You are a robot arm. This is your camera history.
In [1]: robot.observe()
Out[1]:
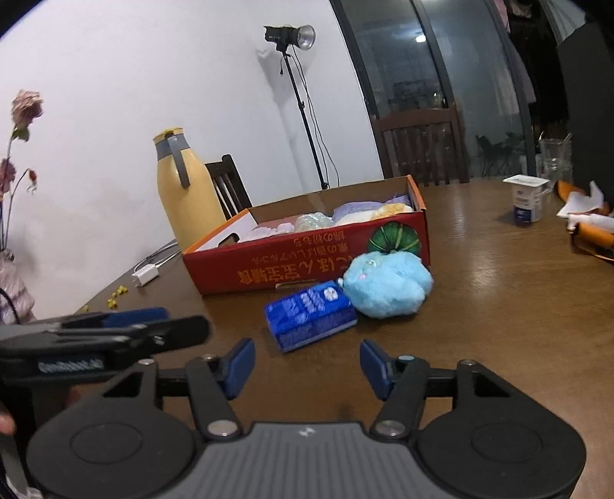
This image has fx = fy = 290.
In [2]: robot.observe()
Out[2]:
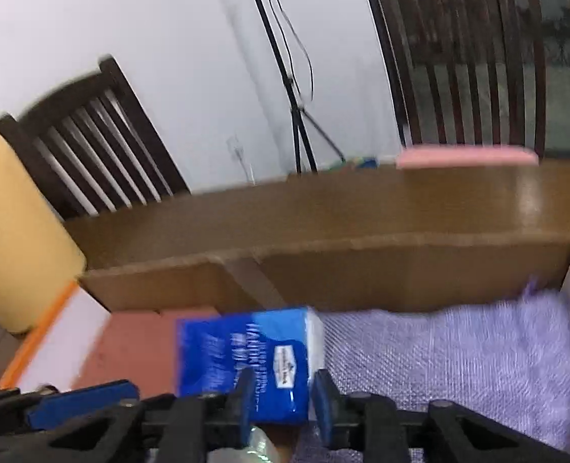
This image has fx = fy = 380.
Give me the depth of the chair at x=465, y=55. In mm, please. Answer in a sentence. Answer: The chair at x=465, y=55 sits 925 mm from the camera.
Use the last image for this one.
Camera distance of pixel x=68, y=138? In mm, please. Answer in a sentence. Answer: Along the camera's viewing axis, pixel x=68, y=138 is 718 mm out.
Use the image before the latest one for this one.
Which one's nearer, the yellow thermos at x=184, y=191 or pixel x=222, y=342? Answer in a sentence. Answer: Looking at the yellow thermos at x=184, y=191 and pixel x=222, y=342, the camera sits closer to pixel x=222, y=342.
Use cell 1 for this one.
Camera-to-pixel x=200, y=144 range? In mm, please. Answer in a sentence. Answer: The z-distance from the camera to pixel x=200, y=144 is 1083 mm.
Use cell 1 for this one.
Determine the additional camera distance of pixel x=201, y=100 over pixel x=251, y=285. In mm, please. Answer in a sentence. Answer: Seen from the camera, pixel x=201, y=100 lies further off than pixel x=251, y=285 by about 708 mm.
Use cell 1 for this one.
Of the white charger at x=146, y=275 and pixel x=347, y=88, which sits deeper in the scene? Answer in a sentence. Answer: Between the white charger at x=146, y=275 and pixel x=347, y=88, the one lying at greater depth is pixel x=347, y=88.
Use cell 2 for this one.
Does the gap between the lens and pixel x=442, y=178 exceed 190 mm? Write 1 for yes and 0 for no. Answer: 1
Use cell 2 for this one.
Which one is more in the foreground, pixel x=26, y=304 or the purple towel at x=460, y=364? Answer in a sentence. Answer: Of the two, pixel x=26, y=304 and the purple towel at x=460, y=364, the one nearest the camera is the purple towel at x=460, y=364.
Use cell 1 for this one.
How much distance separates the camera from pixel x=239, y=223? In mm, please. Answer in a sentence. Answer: In camera coordinates, pixel x=239, y=223 has a depth of 523 mm.
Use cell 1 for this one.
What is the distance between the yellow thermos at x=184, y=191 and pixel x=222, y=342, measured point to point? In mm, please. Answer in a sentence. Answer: The real-world distance between the yellow thermos at x=184, y=191 and pixel x=222, y=342 is approximately 442 mm.
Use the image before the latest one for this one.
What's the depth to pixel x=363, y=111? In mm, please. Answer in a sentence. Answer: Pixel x=363, y=111 is at a depth of 1658 mm.
